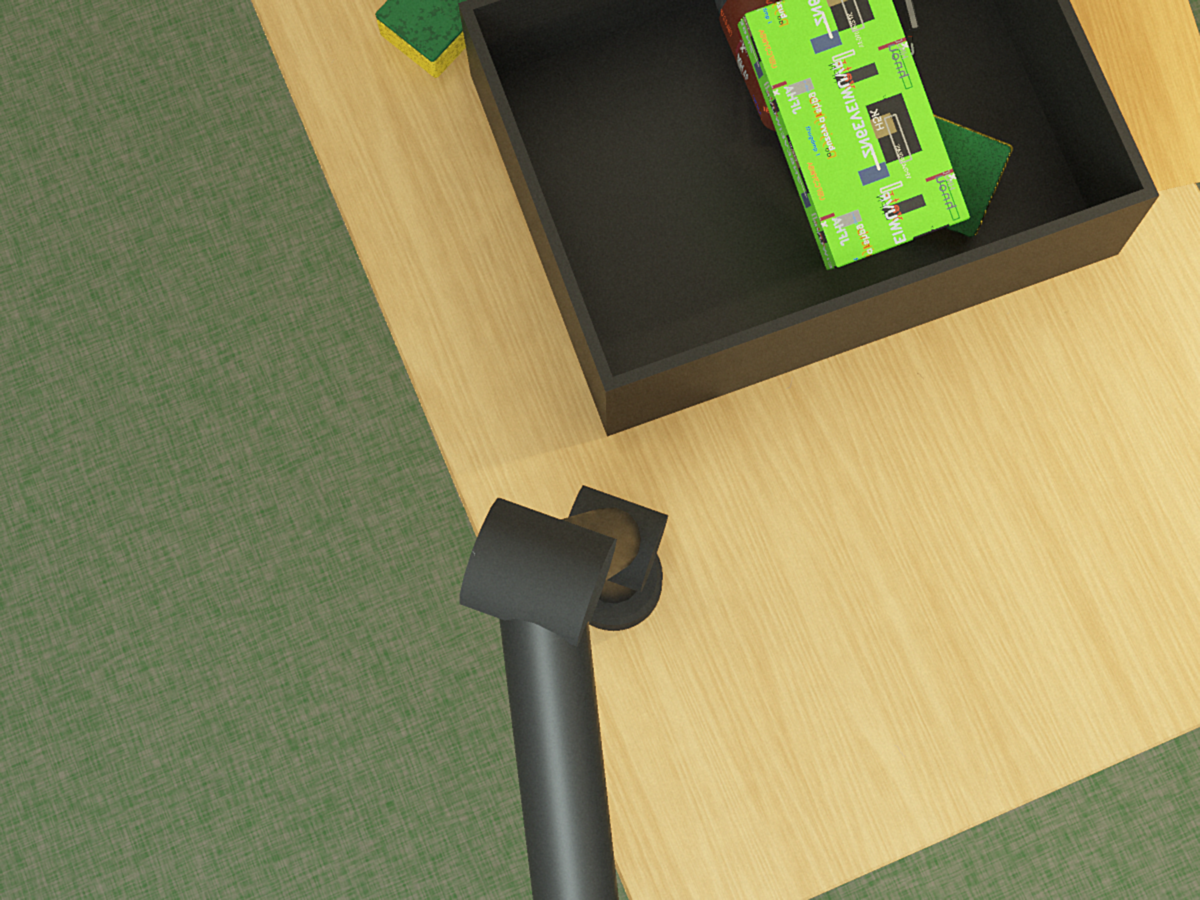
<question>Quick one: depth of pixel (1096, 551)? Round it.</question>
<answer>1.4 m</answer>
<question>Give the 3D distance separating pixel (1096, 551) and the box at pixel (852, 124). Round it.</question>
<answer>0.3 m</answer>
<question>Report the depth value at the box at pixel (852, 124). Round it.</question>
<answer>1.4 m</answer>
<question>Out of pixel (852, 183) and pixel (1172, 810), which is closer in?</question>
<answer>pixel (852, 183)</answer>
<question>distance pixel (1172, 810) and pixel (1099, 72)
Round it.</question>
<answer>0.9 m</answer>
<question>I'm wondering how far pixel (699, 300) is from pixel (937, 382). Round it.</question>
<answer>0.2 m</answer>
